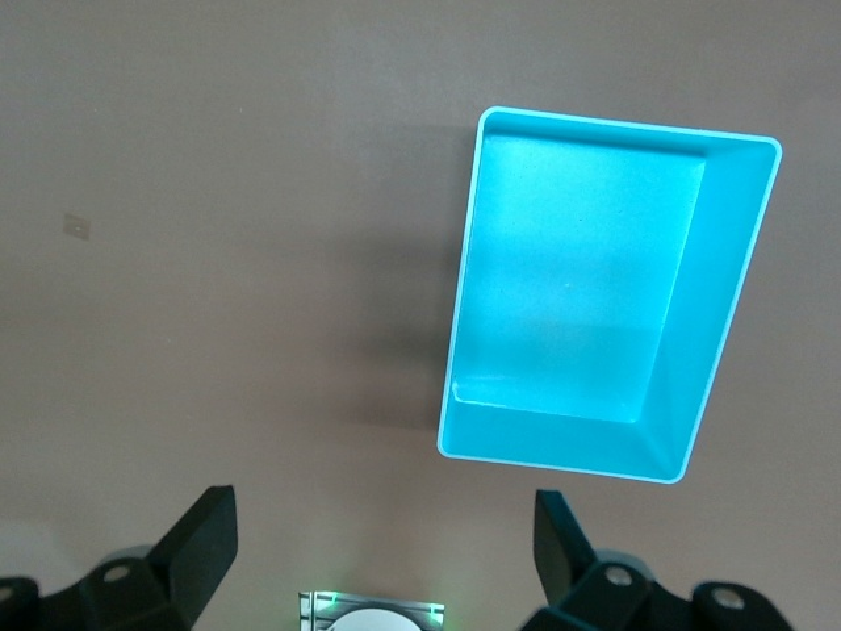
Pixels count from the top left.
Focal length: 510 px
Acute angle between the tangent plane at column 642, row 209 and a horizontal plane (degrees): 1
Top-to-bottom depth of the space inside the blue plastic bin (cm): 10
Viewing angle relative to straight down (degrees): 18
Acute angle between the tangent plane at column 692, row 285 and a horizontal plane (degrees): 86
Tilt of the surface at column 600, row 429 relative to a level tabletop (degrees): 85
